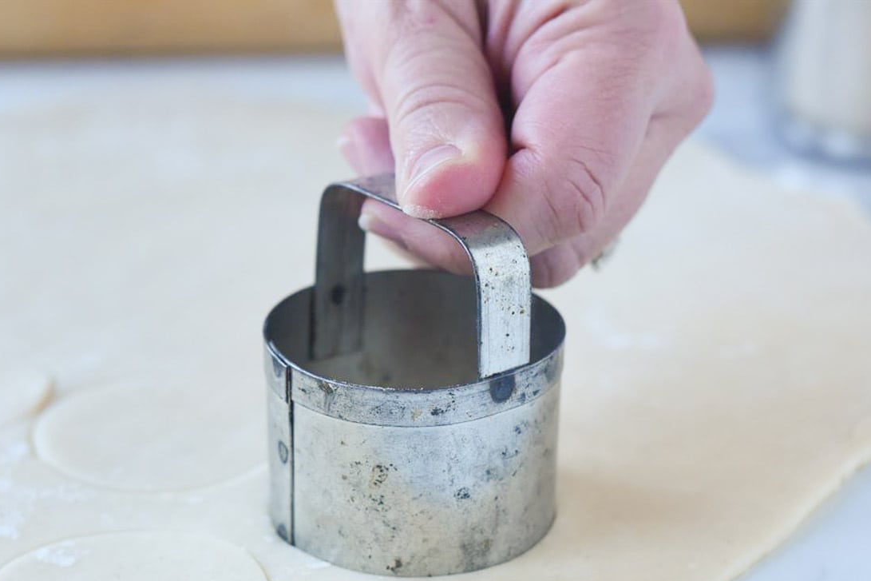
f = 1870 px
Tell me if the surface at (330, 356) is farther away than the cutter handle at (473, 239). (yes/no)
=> Yes
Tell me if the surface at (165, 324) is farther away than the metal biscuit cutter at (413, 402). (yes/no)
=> Yes
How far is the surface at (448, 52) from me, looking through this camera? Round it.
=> 44 cm
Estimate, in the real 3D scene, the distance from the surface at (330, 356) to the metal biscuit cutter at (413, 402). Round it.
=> 7 cm
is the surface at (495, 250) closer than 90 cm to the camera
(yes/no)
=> Yes
